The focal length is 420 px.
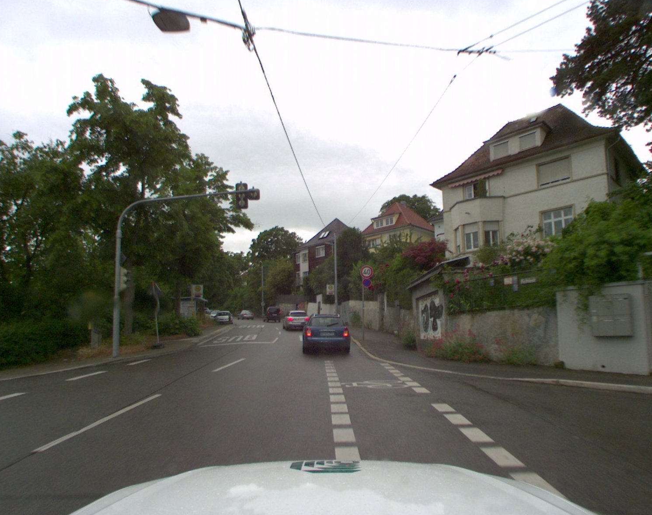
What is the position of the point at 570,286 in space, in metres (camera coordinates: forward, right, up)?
(10.04, 5.74, -0.69)

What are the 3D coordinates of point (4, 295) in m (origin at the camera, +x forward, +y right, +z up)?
(18.44, -14.22, -1.67)

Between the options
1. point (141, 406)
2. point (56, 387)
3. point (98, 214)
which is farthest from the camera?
point (98, 214)

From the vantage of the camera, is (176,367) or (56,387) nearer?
(56,387)

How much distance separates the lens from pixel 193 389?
790 cm

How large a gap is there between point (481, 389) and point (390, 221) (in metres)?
49.4

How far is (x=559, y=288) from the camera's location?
33.2 feet

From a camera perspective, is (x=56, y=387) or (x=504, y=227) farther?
(x=504, y=227)

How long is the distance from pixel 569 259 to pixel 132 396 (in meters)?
9.91

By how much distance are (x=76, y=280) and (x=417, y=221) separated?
43.9m

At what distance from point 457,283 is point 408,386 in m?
5.91

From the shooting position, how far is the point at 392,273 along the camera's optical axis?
2377 cm

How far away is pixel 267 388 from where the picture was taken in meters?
7.81

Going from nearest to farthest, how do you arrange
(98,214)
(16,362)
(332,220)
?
1. (16,362)
2. (98,214)
3. (332,220)

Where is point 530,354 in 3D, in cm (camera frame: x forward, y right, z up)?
(1056, 513, -244)

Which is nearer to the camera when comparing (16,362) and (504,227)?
(16,362)

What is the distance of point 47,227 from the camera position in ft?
63.7

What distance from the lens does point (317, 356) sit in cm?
1385

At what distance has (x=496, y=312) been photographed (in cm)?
1165

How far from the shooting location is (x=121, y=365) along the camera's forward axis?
515 inches

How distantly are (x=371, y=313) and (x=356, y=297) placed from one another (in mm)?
6064

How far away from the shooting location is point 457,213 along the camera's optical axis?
29034 millimetres

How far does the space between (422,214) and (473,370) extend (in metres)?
61.4
